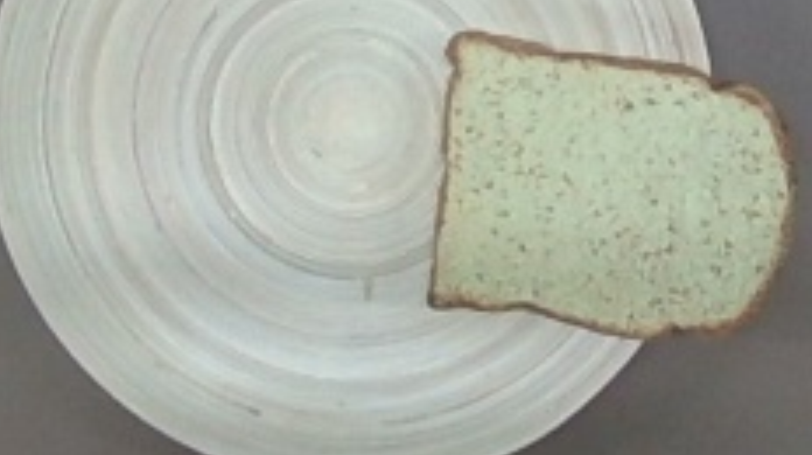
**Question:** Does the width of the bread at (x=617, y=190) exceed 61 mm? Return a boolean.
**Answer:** true

